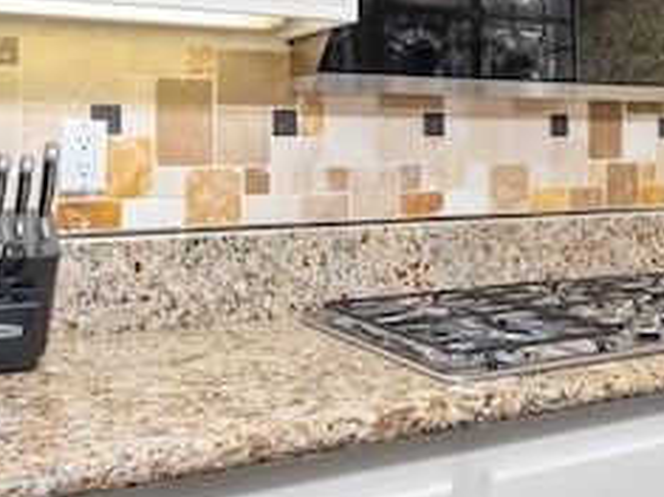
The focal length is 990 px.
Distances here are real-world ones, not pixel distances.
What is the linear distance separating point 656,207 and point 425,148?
60cm

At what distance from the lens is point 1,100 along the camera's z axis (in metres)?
1.56

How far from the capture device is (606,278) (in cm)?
195

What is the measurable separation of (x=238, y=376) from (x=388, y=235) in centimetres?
58

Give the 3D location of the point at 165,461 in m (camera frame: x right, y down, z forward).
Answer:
(-0.16, 0.21, 1.02)

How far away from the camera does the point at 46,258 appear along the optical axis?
135 centimetres

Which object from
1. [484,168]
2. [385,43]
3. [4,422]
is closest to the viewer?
[4,422]

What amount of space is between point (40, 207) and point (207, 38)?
1.36ft

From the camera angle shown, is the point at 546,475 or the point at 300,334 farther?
the point at 300,334

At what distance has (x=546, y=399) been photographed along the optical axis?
1203mm

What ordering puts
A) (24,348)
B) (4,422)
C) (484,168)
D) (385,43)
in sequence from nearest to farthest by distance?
(4,422) → (24,348) → (385,43) → (484,168)

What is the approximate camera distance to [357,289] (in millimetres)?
1773

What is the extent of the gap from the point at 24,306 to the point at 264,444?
0.44 meters

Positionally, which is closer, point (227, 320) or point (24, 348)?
point (24, 348)

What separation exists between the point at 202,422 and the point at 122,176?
25.4 inches

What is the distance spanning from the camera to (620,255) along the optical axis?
2.02 m

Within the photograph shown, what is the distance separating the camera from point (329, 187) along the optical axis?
5.86 feet

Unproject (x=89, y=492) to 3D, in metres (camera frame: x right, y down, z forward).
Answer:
(-0.23, 0.23, 1.00)

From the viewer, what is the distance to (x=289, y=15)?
1.44 meters

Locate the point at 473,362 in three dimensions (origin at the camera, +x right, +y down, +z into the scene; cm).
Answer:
(18, 14, 125)

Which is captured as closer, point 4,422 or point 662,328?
point 4,422

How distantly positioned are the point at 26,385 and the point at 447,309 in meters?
0.66

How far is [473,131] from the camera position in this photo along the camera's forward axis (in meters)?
1.91
